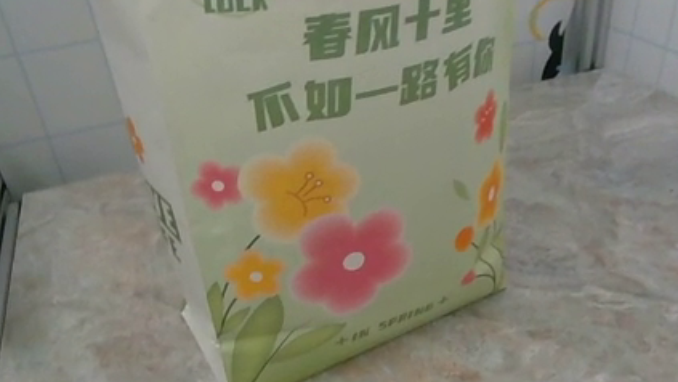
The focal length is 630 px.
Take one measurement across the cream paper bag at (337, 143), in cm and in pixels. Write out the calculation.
True size ≈ 19.9 cm
Edges: (133, 143), (504, 143)
Size in the image = 504 - 133 = 371 px
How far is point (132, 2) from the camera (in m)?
0.231
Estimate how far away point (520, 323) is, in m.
0.424
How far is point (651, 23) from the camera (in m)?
0.750
